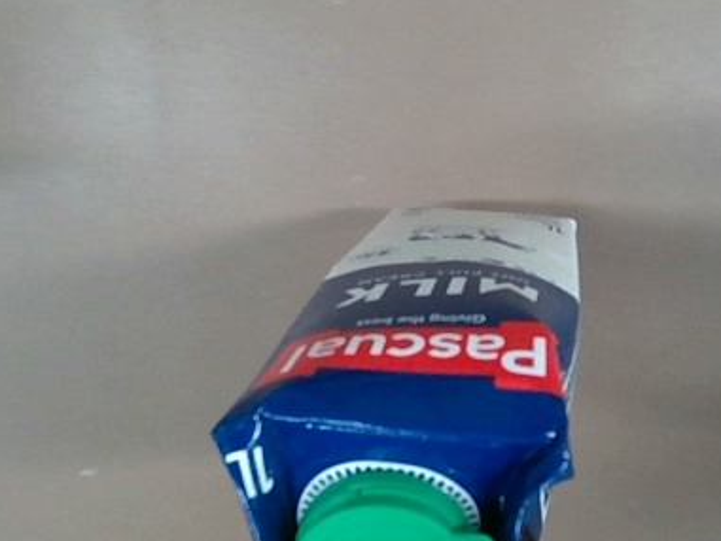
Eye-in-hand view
> Any idea how far the spot at pixel (422, 233) is from the milk located at (409, 377)? Answer in cm. Just the number.
11.6
> I'm trying to figure out if the milk located at (409, 377) or the spot at pixel (173, 201) is closer to the camera. Which?
milk located at (409, 377)
> Estimate how far the spot at pixel (25, 307) lies from the spot at pixel (103, 144) in the physical scene. Answer in cm. Just the number.
9.0
